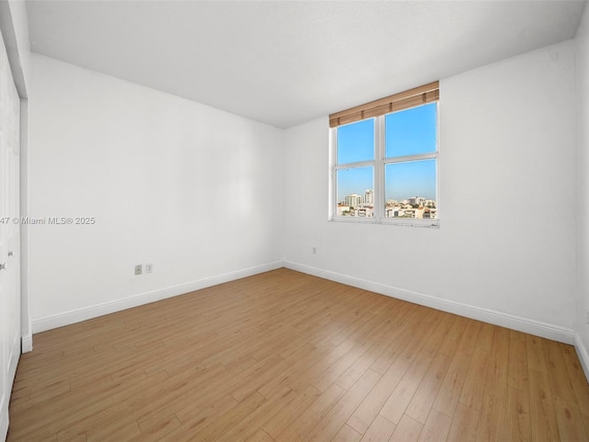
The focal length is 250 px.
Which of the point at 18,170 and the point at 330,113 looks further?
the point at 330,113

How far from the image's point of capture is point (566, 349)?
2188mm

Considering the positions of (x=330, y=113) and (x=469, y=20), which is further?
(x=330, y=113)

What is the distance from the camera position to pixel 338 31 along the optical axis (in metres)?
2.15

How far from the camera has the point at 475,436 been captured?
139 centimetres

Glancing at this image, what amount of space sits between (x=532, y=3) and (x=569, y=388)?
277 centimetres

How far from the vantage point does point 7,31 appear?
4.45ft

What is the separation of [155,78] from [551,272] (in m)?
4.62

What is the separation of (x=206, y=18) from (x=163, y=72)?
3.62 feet

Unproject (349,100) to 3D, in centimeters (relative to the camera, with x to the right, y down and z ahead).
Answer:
(79, -173, 358)

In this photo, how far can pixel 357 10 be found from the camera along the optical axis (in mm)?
1928

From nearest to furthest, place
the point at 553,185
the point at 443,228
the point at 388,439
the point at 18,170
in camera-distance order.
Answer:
the point at 388,439
the point at 18,170
the point at 553,185
the point at 443,228

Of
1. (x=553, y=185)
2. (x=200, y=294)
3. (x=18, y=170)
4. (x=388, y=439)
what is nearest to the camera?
(x=388, y=439)

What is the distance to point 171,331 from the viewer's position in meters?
2.50

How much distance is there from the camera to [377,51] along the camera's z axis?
241cm

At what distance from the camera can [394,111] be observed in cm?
341

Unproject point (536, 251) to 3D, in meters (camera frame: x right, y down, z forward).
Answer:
(2.33, 0.29, 2.42)

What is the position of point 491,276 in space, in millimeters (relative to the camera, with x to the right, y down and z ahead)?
(2088, 587, 2663)

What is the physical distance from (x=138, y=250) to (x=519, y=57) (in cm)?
466

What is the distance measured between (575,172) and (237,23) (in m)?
3.20

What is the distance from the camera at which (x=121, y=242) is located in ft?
9.80

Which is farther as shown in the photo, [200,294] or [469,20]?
[200,294]

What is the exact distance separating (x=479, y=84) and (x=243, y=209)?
3.55 meters
